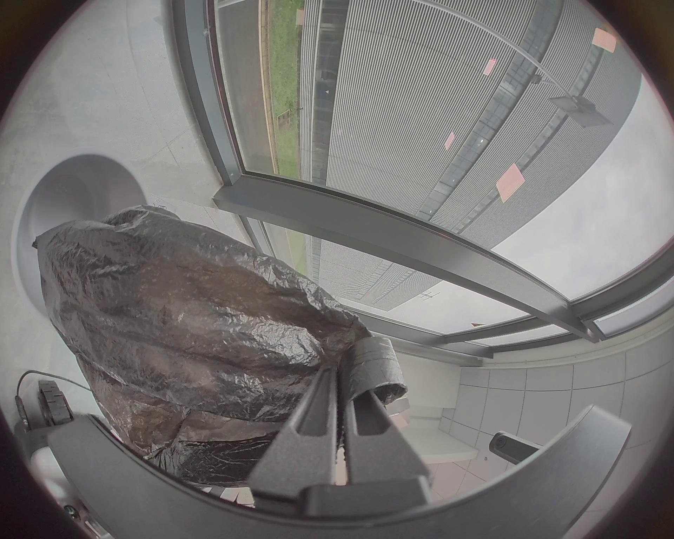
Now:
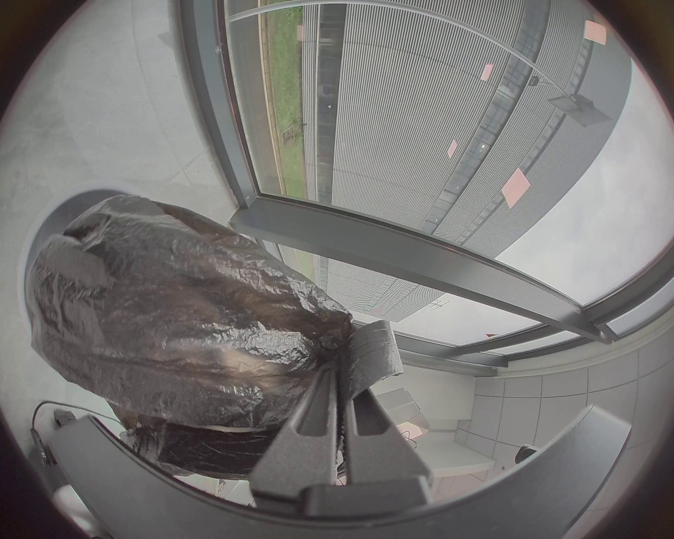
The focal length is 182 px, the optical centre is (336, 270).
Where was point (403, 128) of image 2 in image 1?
[400, 116]
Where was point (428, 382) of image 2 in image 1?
[415, 370]
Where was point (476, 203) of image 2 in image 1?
[471, 196]
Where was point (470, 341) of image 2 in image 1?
[458, 334]
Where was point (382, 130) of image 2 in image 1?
[379, 117]
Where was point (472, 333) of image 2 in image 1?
[461, 326]
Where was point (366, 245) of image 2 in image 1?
[358, 231]
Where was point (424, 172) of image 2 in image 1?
[419, 161]
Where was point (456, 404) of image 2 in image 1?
[441, 395]
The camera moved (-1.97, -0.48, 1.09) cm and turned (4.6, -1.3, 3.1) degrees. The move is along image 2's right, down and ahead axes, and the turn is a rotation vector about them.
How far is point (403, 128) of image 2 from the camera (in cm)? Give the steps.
Match in image 1: (400, 116)
Lens distortion: too large to triangulate
Depth ≈ 35.1 cm
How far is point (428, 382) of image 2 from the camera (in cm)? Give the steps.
Match in image 1: (415, 370)
Lens distortion: too large to triangulate
Depth ≈ 215.3 cm
